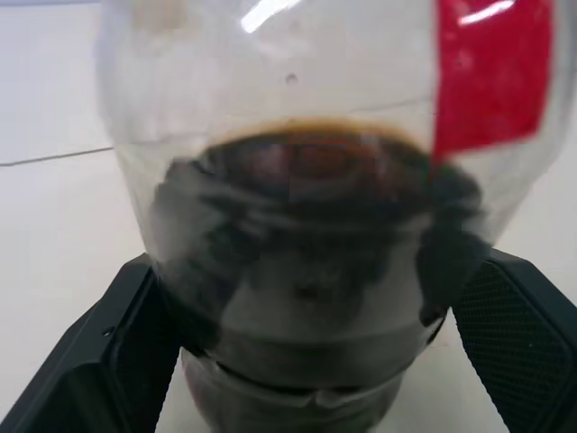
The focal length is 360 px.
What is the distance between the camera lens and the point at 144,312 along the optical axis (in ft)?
0.217

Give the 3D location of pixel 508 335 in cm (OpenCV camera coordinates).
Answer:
(4.4, 2.3, 7.0)

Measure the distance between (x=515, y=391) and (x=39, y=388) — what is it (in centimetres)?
8.3

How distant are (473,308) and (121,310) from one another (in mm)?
74

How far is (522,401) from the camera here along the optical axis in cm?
6.5

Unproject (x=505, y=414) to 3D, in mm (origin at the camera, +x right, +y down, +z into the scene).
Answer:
(42, 38, 68)

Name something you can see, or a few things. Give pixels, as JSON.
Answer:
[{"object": "dark drink", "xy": [306, 225]}]

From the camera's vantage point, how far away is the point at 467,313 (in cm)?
8.1

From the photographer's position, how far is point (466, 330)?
0.081 metres

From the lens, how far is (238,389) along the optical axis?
0.230 ft

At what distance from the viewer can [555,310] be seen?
6.4 cm

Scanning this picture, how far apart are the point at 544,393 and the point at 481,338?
0.016m

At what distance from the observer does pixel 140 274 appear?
70 millimetres

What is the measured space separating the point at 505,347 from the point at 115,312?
75mm

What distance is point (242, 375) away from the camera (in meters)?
0.068
